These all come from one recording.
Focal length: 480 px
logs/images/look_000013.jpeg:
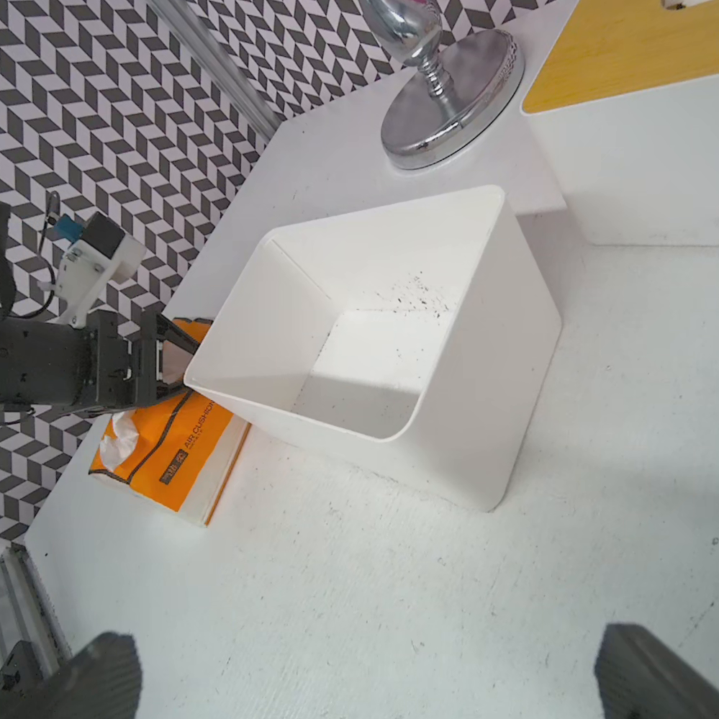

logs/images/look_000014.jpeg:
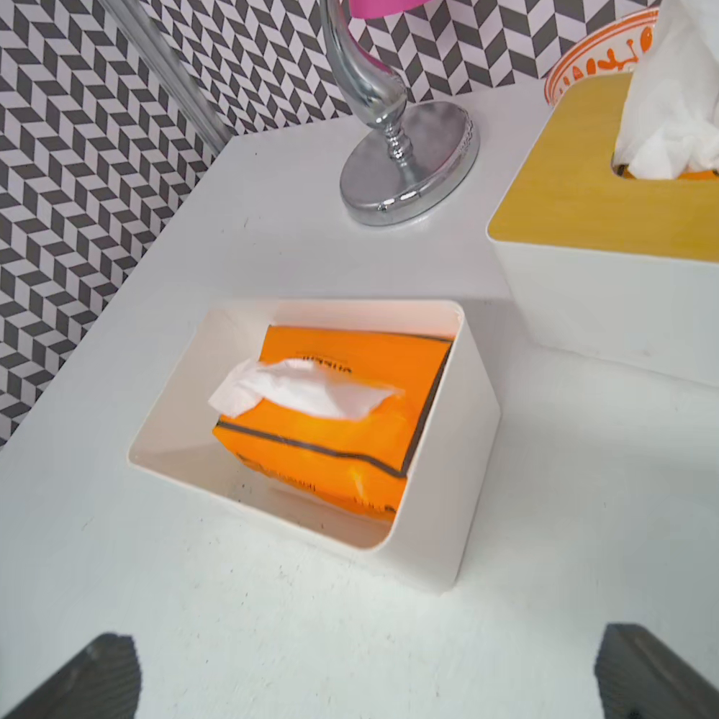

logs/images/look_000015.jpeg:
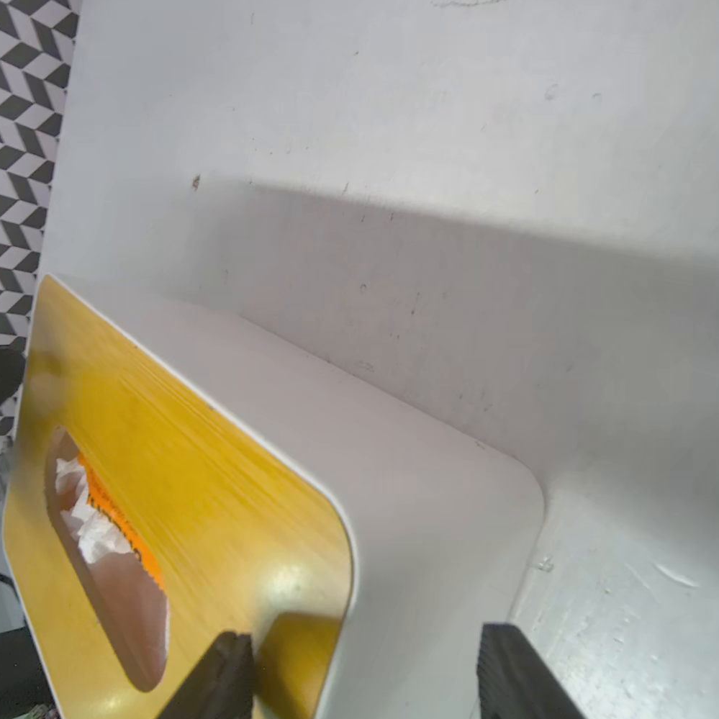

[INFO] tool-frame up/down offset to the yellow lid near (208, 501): up 0.4 inches
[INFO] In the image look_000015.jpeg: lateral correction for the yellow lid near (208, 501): left 1.2 inches
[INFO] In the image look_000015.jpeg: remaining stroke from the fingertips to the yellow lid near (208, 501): 1.0 inches
